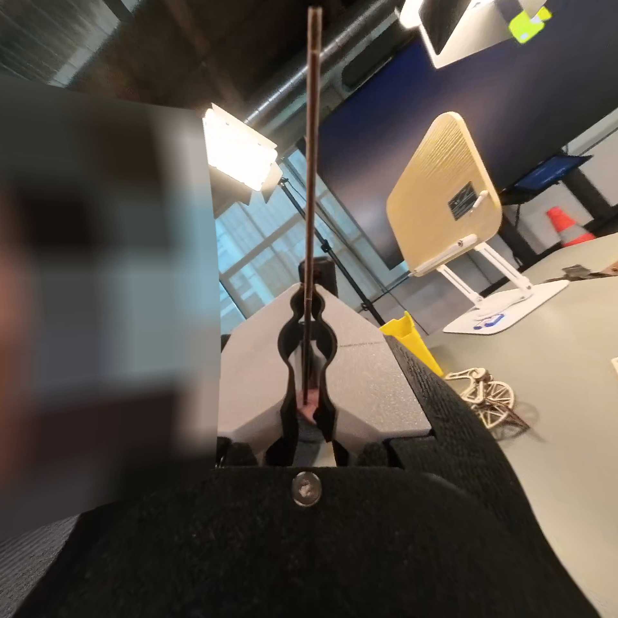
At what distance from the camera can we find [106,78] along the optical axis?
1.824 meters

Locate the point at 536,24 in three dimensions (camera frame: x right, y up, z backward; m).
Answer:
(1.135, 1.419, -1.293)

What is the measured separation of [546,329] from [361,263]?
8.850 feet

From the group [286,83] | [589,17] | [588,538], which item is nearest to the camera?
[588,538]

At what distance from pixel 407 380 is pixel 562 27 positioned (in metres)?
2.218

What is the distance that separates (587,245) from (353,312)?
747 millimetres

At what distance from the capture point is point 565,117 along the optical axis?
130.3 cm

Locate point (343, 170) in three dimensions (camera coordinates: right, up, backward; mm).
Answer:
(205, 821, -1539)

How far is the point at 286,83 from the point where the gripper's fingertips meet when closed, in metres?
2.910

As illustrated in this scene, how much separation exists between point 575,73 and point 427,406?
212.6 centimetres

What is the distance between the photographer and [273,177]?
104.1 cm

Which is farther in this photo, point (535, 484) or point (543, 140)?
point (543, 140)

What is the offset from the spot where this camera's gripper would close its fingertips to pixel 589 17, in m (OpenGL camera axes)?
(1.356, 1.394, -1.100)

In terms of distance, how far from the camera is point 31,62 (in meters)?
1.277

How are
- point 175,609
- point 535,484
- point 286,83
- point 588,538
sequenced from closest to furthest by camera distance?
point 175,609 < point 588,538 < point 535,484 < point 286,83

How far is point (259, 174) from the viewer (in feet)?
3.521

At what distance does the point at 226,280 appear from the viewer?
130.92 inches

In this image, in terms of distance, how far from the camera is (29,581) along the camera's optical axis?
179mm

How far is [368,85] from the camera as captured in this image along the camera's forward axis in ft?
4.864

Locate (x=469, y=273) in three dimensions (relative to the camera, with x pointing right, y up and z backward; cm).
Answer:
(170.2, 37.4, -275.0)

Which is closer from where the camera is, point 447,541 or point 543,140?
point 447,541

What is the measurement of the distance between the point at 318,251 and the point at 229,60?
6.150 ft

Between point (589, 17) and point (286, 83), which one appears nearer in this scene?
point (589, 17)

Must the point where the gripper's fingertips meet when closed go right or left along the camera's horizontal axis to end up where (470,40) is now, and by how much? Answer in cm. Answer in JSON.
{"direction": "right", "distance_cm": 27.8}

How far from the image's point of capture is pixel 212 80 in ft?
7.399

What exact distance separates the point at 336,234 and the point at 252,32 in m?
1.850

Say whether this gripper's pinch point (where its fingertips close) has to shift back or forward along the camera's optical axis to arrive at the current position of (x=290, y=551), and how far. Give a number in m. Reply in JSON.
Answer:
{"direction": "back", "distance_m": 0.111}
